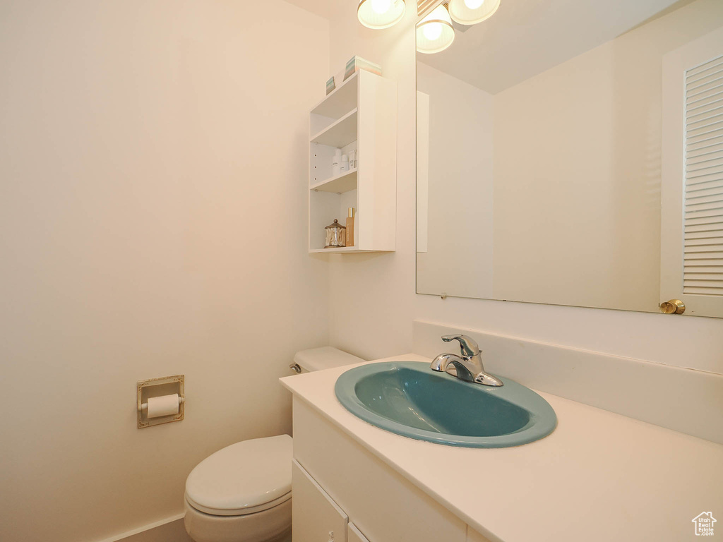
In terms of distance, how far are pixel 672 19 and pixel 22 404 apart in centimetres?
203

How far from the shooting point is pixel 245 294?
146 centimetres

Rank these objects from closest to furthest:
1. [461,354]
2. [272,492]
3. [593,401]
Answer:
[593,401]
[461,354]
[272,492]

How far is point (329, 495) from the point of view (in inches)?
28.9

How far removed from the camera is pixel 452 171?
1.06m

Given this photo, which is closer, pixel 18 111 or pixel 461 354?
pixel 461 354

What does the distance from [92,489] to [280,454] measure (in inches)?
26.7

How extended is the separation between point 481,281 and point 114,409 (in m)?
1.39

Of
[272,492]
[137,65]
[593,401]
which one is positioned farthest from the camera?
[137,65]

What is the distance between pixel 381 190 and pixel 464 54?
0.50 metres

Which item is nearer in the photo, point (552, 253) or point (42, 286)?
point (552, 253)

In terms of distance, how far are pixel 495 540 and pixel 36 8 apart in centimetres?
188

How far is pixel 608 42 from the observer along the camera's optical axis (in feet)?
2.34

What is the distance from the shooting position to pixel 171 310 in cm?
131

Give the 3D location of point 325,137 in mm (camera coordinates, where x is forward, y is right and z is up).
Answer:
(1403, -154, 576)

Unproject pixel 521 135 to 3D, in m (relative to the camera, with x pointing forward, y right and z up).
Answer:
(0.87, 0.43, 0.36)

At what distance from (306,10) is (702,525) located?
2122mm

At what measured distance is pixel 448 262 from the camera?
1.07 m

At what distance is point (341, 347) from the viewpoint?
5.27ft

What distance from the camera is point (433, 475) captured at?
19.0 inches

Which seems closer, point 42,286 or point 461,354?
point 461,354

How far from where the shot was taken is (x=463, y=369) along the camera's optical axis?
33.5 inches

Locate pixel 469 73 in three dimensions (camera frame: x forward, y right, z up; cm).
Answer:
(103, 34, 62)
